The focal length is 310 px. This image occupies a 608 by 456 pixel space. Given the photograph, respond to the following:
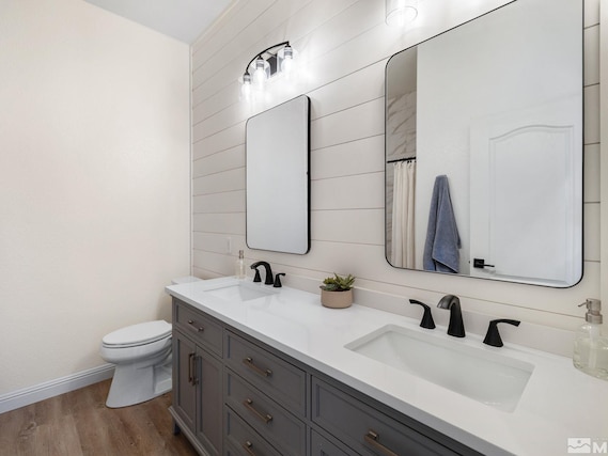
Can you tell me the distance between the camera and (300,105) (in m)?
1.70

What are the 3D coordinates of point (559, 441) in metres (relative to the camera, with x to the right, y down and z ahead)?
(0.46, 0.38, 0.57)

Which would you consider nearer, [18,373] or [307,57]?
[307,57]

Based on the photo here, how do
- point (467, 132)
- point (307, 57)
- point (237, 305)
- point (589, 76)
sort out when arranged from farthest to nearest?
1. point (307, 57)
2. point (237, 305)
3. point (467, 132)
4. point (589, 76)

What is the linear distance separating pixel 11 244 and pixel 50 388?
1.06 m

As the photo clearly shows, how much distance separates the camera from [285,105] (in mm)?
1803

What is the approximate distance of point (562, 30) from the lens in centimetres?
94

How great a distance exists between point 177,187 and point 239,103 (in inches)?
40.5

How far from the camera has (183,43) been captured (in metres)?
2.76

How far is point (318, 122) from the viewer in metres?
1.63

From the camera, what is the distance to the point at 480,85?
1088 millimetres

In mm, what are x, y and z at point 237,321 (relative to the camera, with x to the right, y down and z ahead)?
(-262, 369, 1198)

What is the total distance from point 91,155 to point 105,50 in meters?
0.83

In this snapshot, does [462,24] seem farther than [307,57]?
No

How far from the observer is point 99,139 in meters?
2.32

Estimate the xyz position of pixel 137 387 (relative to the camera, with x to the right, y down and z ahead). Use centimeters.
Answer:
(-118, 112, 212)

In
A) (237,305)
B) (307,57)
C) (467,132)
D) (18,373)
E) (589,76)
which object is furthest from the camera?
(18,373)

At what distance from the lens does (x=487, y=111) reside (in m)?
1.07

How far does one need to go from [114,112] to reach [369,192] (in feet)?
7.16

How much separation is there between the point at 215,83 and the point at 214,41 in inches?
14.0

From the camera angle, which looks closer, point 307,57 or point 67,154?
point 307,57

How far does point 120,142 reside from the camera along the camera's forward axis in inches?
95.2

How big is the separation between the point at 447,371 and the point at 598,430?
44cm
